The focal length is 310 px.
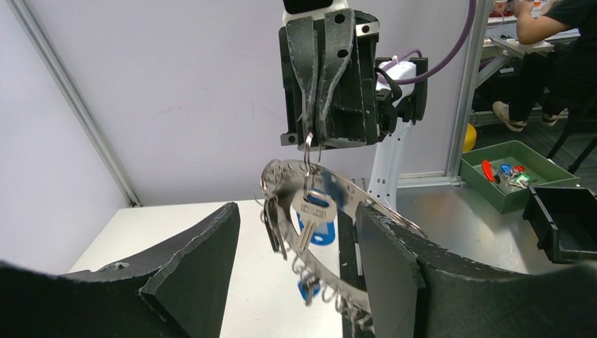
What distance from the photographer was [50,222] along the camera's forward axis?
73.1cm

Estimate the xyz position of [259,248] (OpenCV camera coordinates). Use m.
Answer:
(-0.105, 0.187, 0.751)

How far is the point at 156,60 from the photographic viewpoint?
0.748 meters

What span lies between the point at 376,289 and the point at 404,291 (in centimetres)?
3.1

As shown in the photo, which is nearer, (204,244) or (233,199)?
(204,244)

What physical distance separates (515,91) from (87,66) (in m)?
2.527

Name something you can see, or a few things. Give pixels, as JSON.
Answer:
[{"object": "silver key", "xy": [315, 220]}]

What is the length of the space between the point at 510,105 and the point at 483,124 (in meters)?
0.266

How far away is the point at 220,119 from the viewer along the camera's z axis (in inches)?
32.55

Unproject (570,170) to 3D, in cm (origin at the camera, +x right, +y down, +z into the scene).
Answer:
(173.3, -0.8, 194.7)

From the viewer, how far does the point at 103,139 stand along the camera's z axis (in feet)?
2.888

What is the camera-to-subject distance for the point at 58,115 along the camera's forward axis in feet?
2.531

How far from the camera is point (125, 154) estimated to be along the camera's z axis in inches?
35.95

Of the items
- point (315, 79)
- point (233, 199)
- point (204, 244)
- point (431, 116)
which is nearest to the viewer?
point (204, 244)

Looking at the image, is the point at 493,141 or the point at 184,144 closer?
the point at 184,144

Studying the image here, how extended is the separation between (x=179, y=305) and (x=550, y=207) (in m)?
0.860

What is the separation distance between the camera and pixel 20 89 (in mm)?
683

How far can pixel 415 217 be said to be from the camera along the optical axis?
0.766 metres
